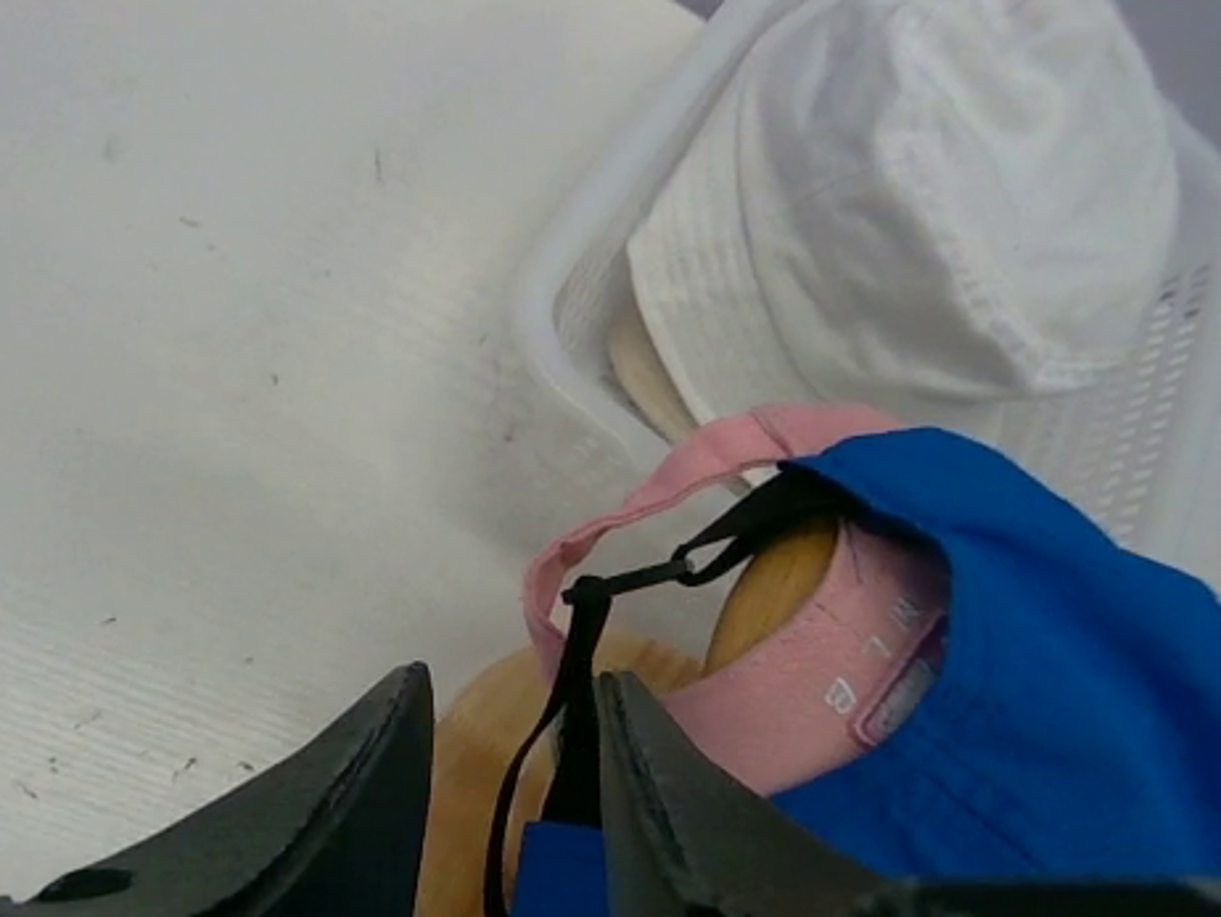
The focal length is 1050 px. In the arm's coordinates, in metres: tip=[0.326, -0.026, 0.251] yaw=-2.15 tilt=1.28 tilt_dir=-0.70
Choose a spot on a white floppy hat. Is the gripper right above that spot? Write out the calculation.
White floppy hat: pixel (915, 218)
Where the gripper would land: (290, 846)
Error right in the image: about 0.166 m
Error up in the image: about 0.201 m
Image right, in the arm's axes = (cos(yaw), sin(yaw)) = (cos(-2.15), sin(-2.15)) = (-0.547, -0.837)
Image up, in the arm's axes = (-sin(yaw), cos(yaw)) = (0.837, -0.547)
Move = error right * image right + error up * image up = 0.166 * (-0.547, -0.837) + 0.201 * (0.837, -0.547) = (0.077, -0.249) m
New position = tip + move = (0.326, -0.026) + (0.077, -0.249) = (0.403, -0.275) m
Length of the move = sqrt(0.077^2 + (-0.249)^2) = 0.261 m
Lined up (within 0.02 m)? 0.261 >= 0.02, so no
